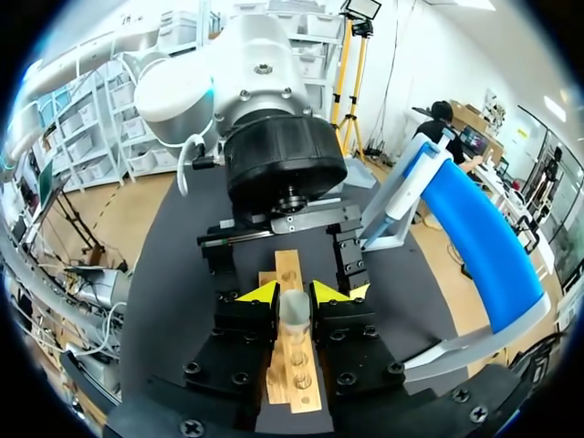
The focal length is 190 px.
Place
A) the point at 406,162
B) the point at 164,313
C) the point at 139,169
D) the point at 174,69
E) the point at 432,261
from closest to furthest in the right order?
the point at 174,69 → the point at 406,162 → the point at 164,313 → the point at 432,261 → the point at 139,169

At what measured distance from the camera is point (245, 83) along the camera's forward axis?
12.8 cm

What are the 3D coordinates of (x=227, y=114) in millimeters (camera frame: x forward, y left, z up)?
(142, 58, 84)

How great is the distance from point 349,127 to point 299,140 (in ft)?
6.564

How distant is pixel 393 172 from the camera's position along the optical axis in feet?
0.884

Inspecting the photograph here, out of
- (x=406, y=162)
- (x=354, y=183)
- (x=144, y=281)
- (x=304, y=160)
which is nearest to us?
(x=304, y=160)

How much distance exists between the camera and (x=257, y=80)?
0.129 metres

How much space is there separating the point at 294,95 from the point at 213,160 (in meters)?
0.088

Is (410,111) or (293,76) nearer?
(293,76)

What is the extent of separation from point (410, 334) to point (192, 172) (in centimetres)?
75.8

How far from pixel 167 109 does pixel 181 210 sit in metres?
0.361

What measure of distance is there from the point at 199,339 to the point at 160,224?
31.7 cm

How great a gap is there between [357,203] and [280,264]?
12.78 inches

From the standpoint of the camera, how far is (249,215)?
146mm

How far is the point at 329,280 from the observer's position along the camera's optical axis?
0.352 metres

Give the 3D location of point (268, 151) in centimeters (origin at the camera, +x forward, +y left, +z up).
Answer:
(7.8, 1.1, 2.6)

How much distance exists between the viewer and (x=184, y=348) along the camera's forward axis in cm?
22.8

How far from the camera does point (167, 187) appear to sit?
67.16 inches

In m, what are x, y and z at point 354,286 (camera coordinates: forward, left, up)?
(0.147, -0.049, -0.061)

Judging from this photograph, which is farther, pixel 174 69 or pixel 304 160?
pixel 174 69

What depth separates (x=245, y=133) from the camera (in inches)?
3.25

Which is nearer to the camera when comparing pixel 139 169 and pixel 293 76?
pixel 293 76

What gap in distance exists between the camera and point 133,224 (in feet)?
4.334
